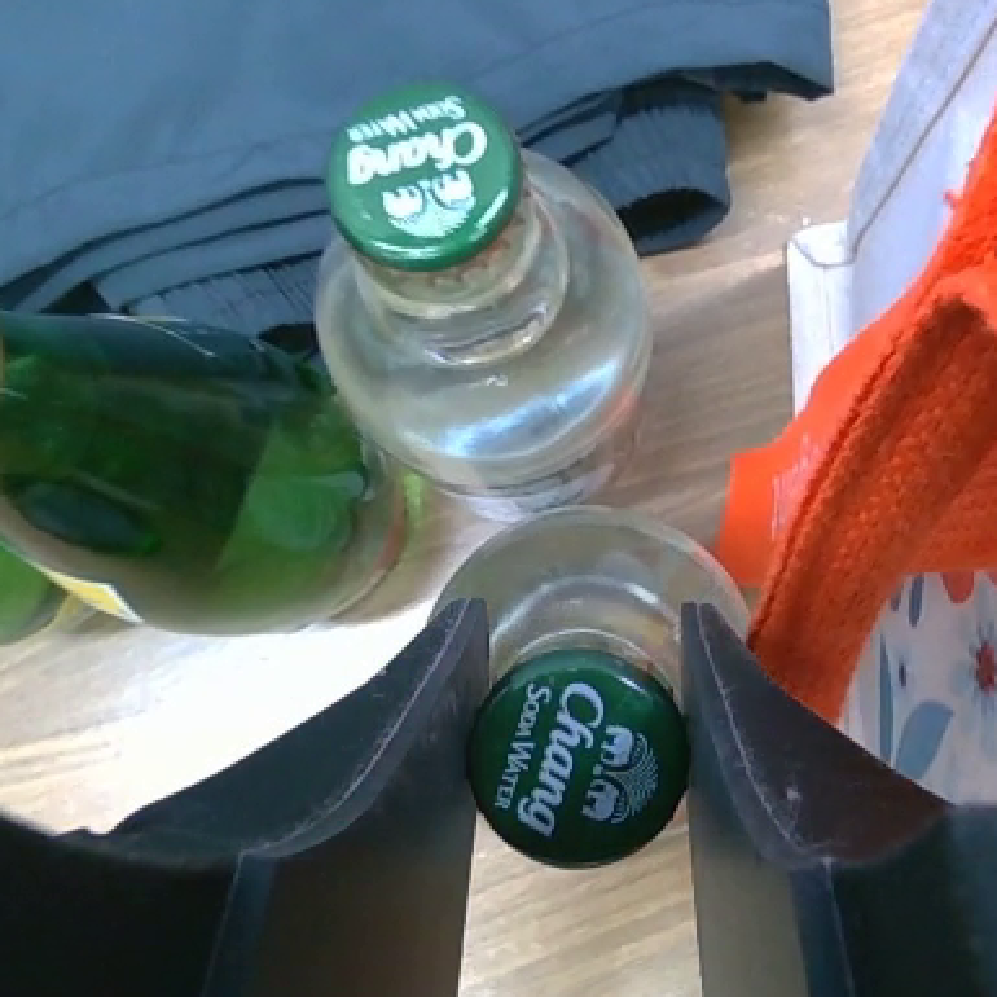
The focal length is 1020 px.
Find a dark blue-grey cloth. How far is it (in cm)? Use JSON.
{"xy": [123, 60], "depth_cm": 28.7}
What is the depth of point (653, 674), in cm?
11.6
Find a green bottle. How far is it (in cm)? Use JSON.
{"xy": [169, 464], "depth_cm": 17.1}
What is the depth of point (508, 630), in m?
0.136
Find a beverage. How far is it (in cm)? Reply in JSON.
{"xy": [480, 283], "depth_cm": 14.6}
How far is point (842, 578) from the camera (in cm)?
10.3
